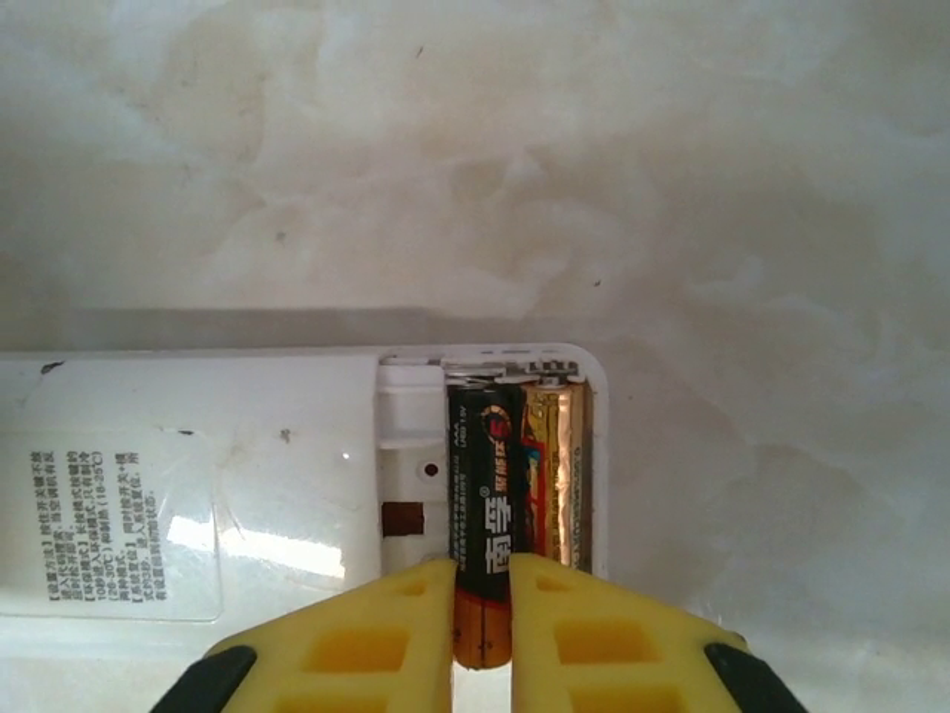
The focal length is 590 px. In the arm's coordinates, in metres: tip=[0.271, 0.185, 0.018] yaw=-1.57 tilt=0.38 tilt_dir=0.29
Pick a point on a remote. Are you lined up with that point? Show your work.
Remote: pixel (195, 476)
Where the gripper would land: (479, 583)
Gap right in the picture ≈ -0.044 m
Gap up in the picture ≈ 0.018 m
Picture right, in the arm's axes = (cos(yaw), sin(yaw)) = (cos(-1.57), sin(-1.57)) = (0.001, -1.000)
Picture up, in the arm's axes = (-sin(yaw), cos(yaw)) = (1.000, 0.001)
Move = gap right * picture right + gap up * picture up = -0.044 * (0.001, -1.000) + 0.018 * (1.000, 0.001) = (0.018, 0.044) m
Target = tip + move = (0.271, 0.185) + (0.018, 0.044) = (0.289, 0.229) m
Distance to move = sqrt(0.018^2 + 0.044^2) = 0.048 m
Lined up (within 0.02 m)? 0.048 >= 0.02, so no
